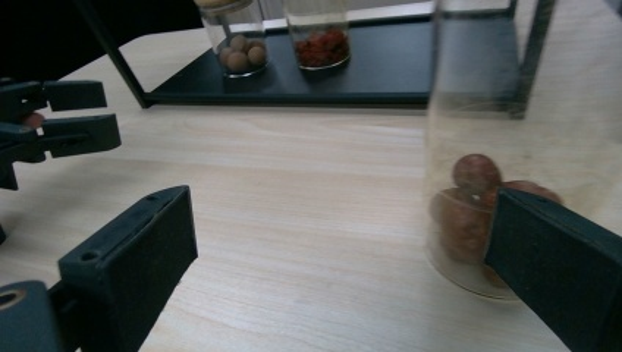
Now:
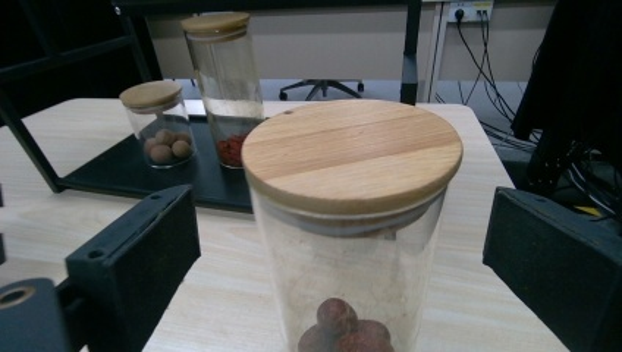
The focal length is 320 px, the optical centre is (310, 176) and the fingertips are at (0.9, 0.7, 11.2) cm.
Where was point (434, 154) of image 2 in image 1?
out of view
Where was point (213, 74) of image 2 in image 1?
out of view
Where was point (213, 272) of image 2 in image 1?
[313, 159]
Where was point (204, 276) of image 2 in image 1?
[304, 163]
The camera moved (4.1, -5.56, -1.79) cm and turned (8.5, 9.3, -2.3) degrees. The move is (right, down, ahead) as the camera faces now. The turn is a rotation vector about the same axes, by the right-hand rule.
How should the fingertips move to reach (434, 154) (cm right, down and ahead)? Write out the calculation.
Match in image 1: out of view, so can't triangulate
Depth by eye ≈ 9.3 cm
Right of the camera = (x - centre x) · depth / focal length = (434 - 310) · 9.3 / 320 = 3.6 cm
Down from the camera = (y - centre y) · depth / focal length = (154 - 176) · 9.3 / 320 = -0.6 cm
Offset = (right, down, depth) - fingertips = (3.6, -0.6, 9.3) - (0.9, 0.7, 11.2) = (2.7, -1.3, -1.9) cm
Between the fingers? no
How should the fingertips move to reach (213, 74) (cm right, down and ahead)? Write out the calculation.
Match in image 1: out of view, so can't triangulate
Depth by eye ≈ 31.9 cm
Right of the camera = (x - centre x) · depth / focal length = (213 - 310) · 31.9 / 320 = -9.7 cm
Down from the camera = (y - centre y) · depth / focal length = (74 - 176) · 31.9 / 320 = -10.2 cm
Offset = (right, down, depth) - fingertips = (-9.7, -10.2, 31.9) - (0.9, 0.7, 11.2) = (-10.6, -10.9, 20.7) cm
Between the fingers? no
